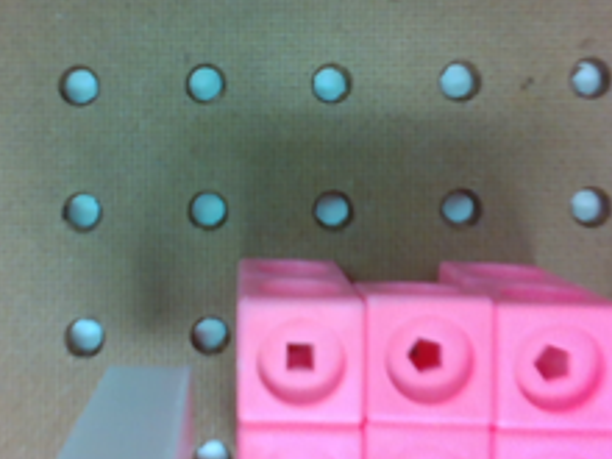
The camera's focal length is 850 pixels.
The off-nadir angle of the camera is 7°.
